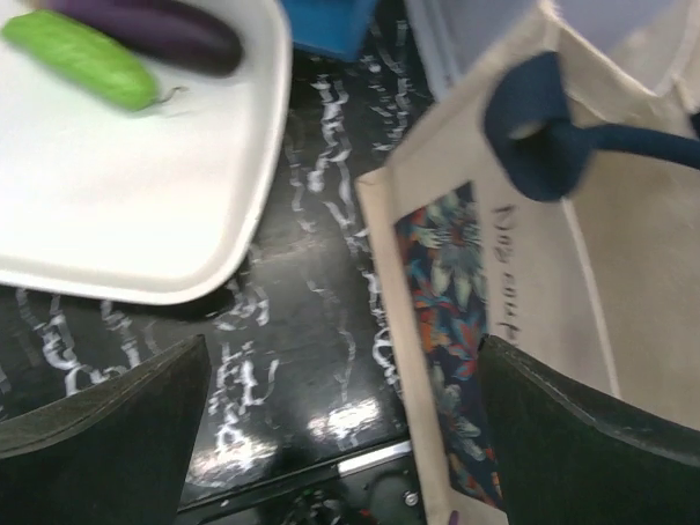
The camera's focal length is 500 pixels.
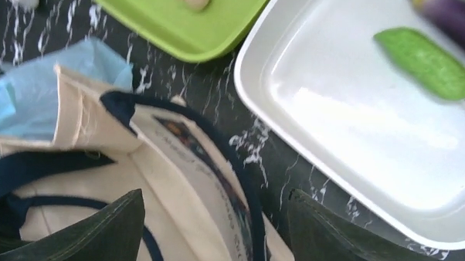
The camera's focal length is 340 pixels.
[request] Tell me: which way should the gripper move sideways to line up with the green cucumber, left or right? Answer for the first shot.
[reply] left
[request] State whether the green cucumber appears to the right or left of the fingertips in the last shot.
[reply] right
